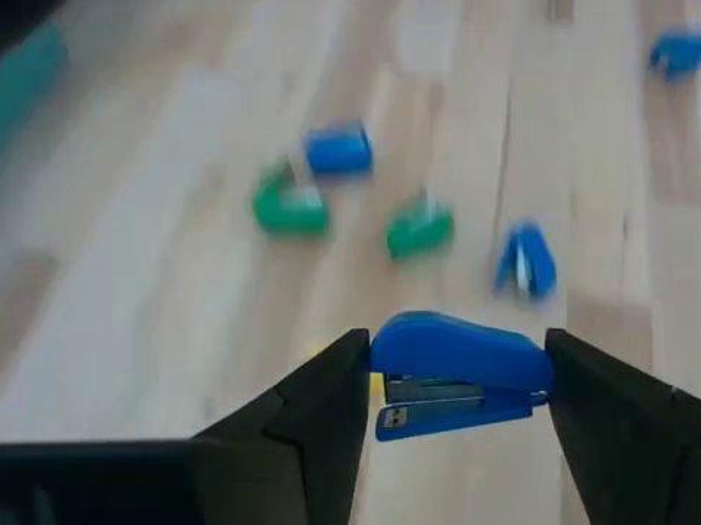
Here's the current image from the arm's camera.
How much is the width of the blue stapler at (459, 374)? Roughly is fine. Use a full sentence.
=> To grasp the blue stapler at (459, 374), the gripper must open about 2 centimeters.
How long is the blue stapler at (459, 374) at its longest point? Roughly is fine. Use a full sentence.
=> The longest measurement of the blue stapler at (459, 374) is around 3 centimeters.
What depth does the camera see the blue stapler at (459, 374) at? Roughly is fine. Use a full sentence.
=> The camera sees the blue stapler at (459, 374) at a depth of 10 centimeters.
